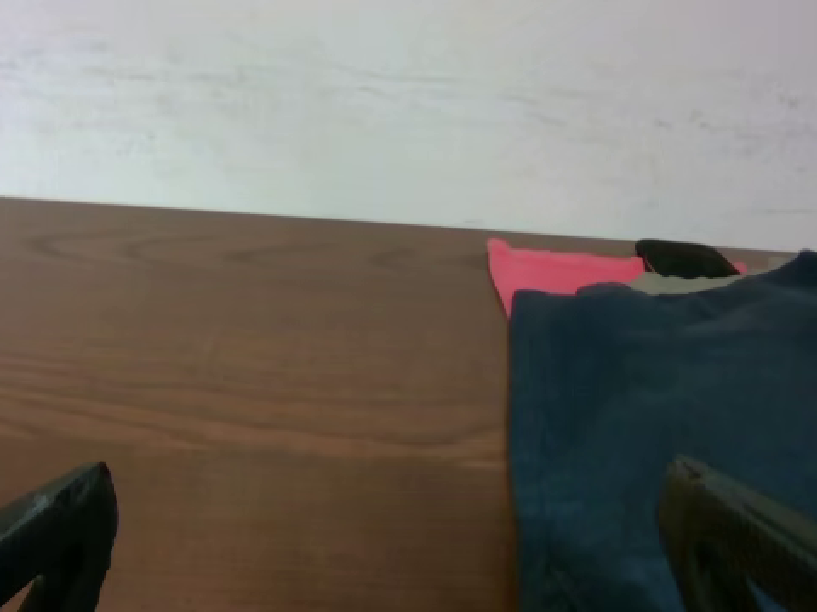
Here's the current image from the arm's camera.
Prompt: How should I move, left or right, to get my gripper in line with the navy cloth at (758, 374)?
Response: Right.

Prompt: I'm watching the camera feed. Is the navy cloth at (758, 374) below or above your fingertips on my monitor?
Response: Above.

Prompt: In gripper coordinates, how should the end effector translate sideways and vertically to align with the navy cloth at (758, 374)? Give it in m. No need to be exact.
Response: 0.22 m to the right / 0.10 m down.

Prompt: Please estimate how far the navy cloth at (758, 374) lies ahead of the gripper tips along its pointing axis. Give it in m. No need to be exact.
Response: Around 0.20 m.

